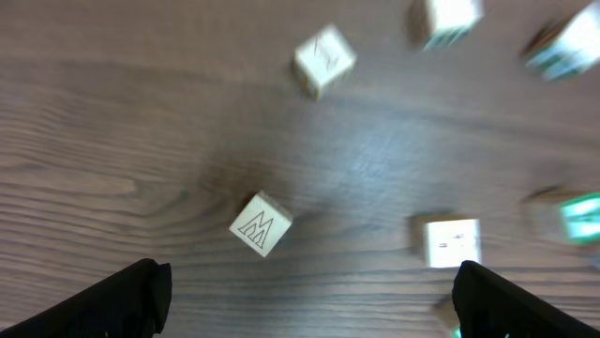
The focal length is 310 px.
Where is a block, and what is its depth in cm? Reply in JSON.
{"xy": [261, 224], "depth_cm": 19.8}
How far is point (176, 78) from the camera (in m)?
0.23
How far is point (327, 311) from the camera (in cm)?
23.0
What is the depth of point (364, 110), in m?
0.23
